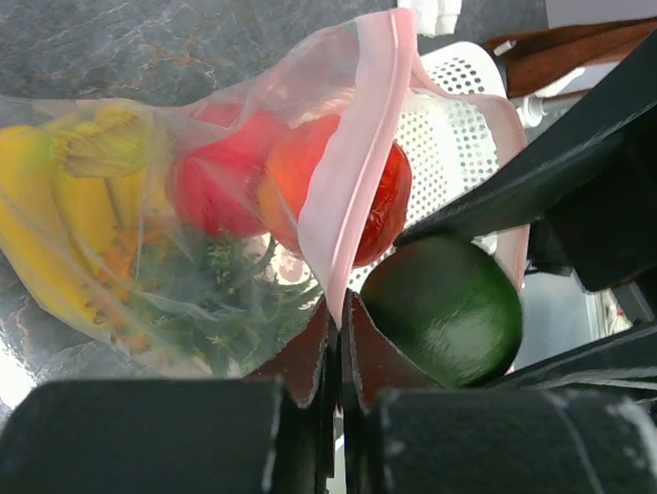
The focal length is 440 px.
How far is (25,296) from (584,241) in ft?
1.184

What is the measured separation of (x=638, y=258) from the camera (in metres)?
0.158

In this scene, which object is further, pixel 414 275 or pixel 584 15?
pixel 584 15

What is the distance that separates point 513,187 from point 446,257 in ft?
0.109

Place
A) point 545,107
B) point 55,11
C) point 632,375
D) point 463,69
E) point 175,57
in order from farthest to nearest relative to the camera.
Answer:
point 545,107 > point 463,69 > point 175,57 > point 55,11 > point 632,375

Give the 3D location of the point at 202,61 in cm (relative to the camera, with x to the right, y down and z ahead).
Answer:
(-10.9, -16.1, 38.5)

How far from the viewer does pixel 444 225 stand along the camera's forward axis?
0.161 metres

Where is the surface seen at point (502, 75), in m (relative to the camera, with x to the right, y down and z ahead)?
(0.232, -0.228, 0.575)

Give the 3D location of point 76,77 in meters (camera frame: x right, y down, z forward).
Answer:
(-0.187, -0.126, 0.331)

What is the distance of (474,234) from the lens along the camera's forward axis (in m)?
0.182

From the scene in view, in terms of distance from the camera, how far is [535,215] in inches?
7.45

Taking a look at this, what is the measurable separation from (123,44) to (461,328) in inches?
13.49

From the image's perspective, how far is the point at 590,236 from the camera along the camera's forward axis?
0.174 meters

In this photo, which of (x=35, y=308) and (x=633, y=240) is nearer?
(x=633, y=240)

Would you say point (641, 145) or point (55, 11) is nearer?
point (641, 145)

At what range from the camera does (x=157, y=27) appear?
0.360 metres

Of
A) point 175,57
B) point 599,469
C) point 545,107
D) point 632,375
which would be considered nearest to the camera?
point 599,469

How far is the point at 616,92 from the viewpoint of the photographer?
0.439 ft

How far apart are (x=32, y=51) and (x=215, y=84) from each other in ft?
0.439

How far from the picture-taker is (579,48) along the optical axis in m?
0.486

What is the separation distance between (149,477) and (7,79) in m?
0.371

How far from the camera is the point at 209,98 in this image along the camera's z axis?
1.272ft

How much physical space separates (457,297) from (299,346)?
0.225 ft
